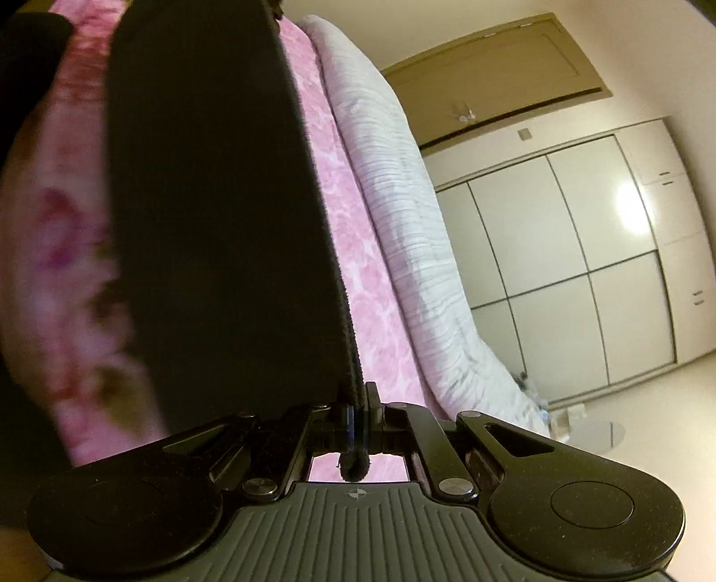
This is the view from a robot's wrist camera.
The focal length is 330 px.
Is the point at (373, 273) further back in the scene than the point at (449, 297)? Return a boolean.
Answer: false
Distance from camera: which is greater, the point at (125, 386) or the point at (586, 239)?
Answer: the point at (586, 239)
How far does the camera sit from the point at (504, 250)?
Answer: 199.0 cm
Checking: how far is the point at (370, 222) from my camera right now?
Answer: 85.9 cm
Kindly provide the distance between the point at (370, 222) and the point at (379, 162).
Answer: 18.1 cm
